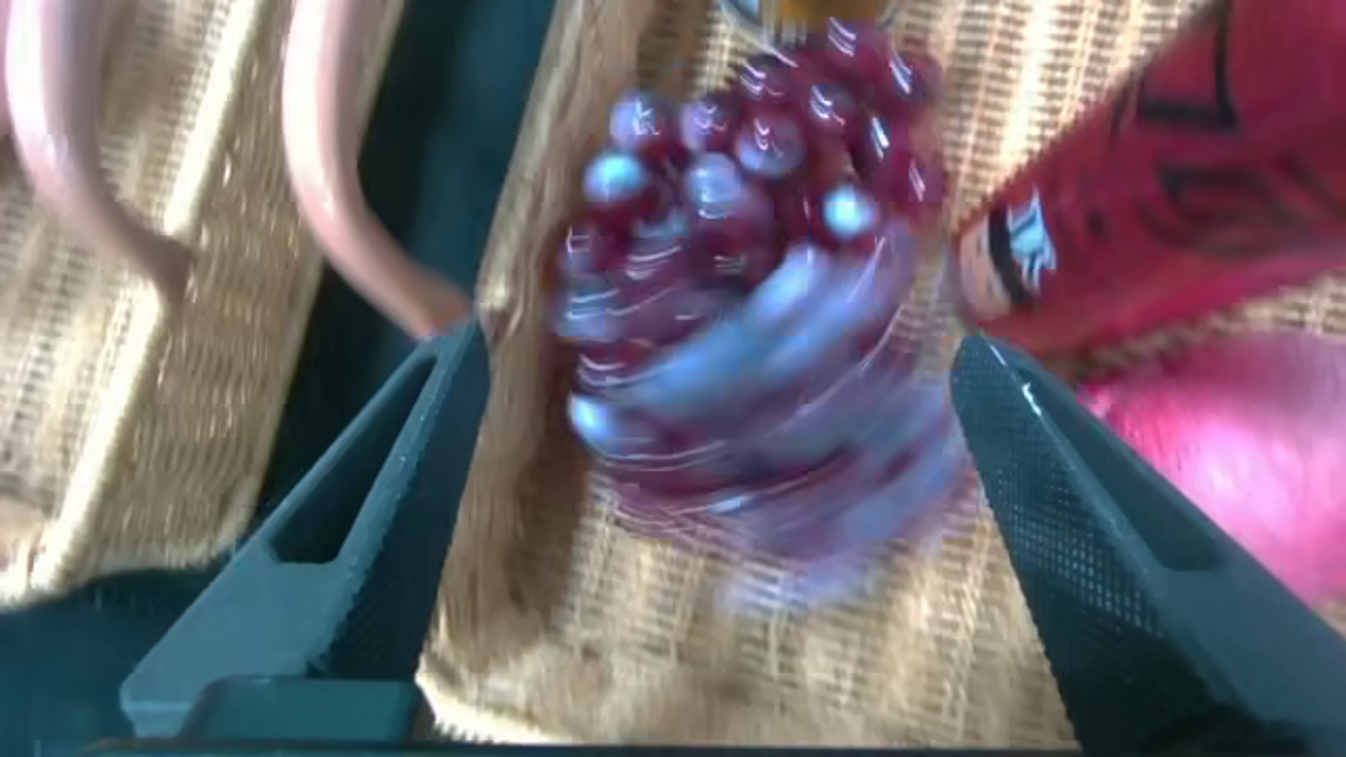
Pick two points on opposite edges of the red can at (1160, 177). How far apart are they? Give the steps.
Actual span ≈ 5.0 cm
Edges: (1128, 79), (1206, 313)
Span in pixels = √((1206 − 1128)² + (313 − 79)²) = 247 px
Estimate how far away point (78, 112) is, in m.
0.133
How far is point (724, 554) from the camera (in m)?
0.222
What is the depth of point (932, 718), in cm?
21.1
